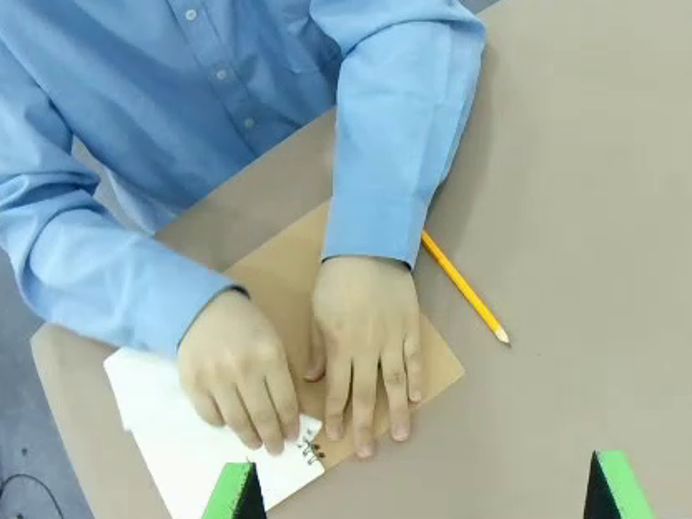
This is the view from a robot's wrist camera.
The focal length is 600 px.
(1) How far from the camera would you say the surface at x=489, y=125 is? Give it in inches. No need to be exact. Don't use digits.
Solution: Twenty-two inches.
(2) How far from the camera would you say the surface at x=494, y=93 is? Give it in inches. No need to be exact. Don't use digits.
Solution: Twenty-two inches.
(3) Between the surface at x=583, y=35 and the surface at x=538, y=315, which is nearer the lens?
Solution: The surface at x=538, y=315.
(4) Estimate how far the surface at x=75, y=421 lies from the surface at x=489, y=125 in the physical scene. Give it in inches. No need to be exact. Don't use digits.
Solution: Twenty inches.
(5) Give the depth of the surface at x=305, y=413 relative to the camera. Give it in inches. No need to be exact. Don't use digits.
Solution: Nineteen inches.
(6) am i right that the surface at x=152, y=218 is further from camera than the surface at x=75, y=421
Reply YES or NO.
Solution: YES.
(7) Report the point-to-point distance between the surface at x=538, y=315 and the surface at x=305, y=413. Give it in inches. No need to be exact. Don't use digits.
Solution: Eight inches.
